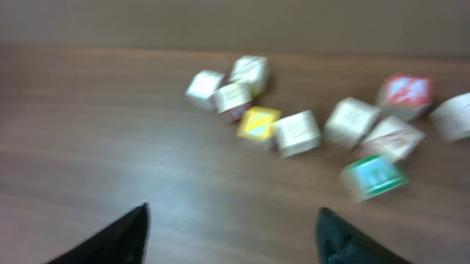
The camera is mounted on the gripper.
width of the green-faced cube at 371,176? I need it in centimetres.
3.1
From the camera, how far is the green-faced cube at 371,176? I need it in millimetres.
196
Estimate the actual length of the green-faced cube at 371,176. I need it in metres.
0.046
